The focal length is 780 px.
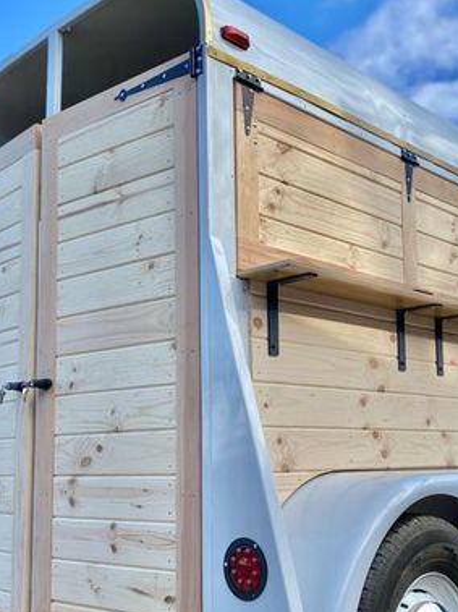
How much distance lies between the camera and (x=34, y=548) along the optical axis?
3.09m

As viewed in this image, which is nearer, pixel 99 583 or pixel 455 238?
pixel 99 583

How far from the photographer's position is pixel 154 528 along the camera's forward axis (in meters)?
2.62

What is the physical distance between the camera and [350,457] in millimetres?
2901

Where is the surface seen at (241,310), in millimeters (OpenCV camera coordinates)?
(44, 14, 2599)

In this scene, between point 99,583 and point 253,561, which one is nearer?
point 253,561

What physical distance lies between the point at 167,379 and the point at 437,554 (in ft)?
3.64

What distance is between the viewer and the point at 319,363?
2853 millimetres

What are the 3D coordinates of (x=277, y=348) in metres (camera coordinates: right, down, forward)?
(0.17, 0.15, 2.70)

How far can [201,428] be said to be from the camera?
8.28 feet

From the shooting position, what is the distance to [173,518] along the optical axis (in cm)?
256

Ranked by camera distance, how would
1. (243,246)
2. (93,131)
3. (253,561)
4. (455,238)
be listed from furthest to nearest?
(455,238) → (93,131) → (243,246) → (253,561)

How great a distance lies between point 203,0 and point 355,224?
3.39 feet

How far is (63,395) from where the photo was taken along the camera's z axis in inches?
122

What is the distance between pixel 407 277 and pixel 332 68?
3.12 feet

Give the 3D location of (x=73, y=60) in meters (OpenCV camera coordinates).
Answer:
(-0.71, -1.13, 3.71)

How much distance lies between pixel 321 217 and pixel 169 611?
1.55 meters

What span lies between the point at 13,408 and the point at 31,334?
337 mm

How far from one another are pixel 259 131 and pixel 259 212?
308mm

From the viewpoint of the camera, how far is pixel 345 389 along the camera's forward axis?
2.95 metres

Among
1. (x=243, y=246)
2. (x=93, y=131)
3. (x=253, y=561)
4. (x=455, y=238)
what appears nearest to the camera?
(x=253, y=561)

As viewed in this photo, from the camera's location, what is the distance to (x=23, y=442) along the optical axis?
128 inches
